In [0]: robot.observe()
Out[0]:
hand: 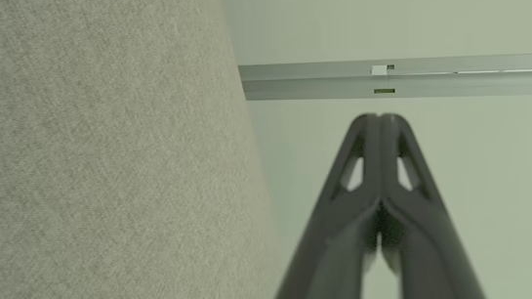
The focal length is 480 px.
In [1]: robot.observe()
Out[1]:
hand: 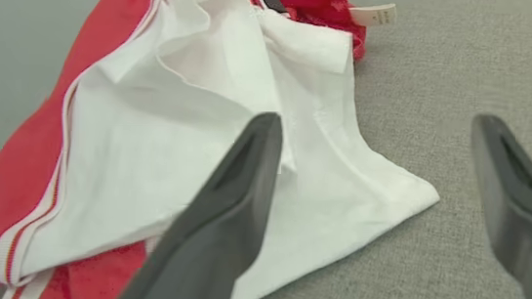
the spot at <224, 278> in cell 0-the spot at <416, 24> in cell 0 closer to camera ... The spot at <224, 278> in cell 0.
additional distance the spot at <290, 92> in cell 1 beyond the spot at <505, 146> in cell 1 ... 0.148 metres.
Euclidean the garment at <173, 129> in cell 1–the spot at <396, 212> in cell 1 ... 0.104 metres.
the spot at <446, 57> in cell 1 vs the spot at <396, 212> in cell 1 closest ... The spot at <396, 212> in cell 1.
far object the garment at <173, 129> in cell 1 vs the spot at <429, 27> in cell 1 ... The spot at <429, 27> in cell 1.
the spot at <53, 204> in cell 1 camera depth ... 0.234 metres.
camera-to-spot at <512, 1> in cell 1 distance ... 0.375 metres.
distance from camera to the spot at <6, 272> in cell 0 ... 0.196 metres.
